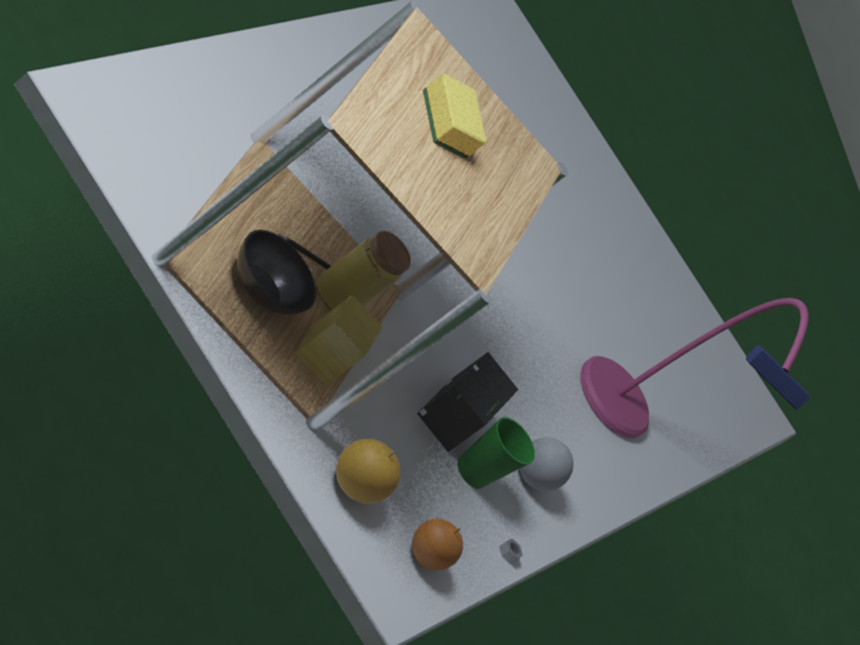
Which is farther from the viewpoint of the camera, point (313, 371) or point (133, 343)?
point (133, 343)

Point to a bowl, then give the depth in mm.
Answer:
(275,274), 4014 mm

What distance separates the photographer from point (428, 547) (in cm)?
389.4

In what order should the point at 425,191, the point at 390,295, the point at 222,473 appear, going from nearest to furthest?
the point at 425,191, the point at 390,295, the point at 222,473

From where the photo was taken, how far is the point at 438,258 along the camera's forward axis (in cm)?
417.2

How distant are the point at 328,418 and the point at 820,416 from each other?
3.066m

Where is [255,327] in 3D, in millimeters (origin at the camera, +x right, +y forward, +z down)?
(-212, 3936, 6)

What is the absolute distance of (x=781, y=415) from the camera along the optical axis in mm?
4808

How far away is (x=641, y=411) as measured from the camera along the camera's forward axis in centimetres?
447.7

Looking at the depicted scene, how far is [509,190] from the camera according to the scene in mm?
3943

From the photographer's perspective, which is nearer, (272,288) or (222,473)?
(272,288)

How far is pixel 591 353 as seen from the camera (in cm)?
450.2

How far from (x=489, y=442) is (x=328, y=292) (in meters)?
0.275

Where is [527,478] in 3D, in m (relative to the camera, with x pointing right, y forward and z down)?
(0.125, 4.175, 0.201)

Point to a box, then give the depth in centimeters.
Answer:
[468,401], 406.8 centimeters

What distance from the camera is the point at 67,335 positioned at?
510.9 cm

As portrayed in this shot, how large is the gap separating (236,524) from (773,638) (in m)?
1.430

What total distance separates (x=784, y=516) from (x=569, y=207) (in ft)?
6.351

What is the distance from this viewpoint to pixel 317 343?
12.952 ft
